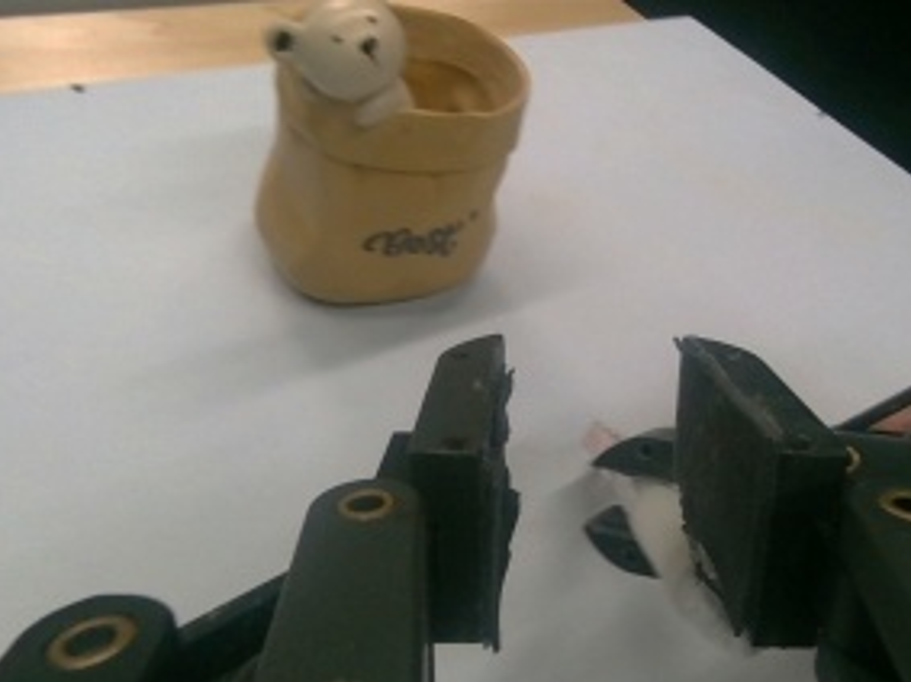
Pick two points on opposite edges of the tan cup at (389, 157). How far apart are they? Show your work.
True size ≈ 6.8 cm
Edges: (279, 140), (499, 174)
Apparent size = √((499 − 279)² + (174 − 140)²) = 223 px
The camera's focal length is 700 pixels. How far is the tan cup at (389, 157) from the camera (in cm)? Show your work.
Depth = focal length × true size ÷ apparent size = 700 × 6.8 ÷ 223 = 21.3 cm
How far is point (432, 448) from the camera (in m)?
0.079
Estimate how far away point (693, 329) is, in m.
0.289
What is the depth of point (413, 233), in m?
0.225
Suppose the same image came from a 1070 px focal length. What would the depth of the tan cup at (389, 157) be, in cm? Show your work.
Depth = focal length × true size ÷ apparent size = 1070 × 6.8 ÷ 223 = 32.6 cm
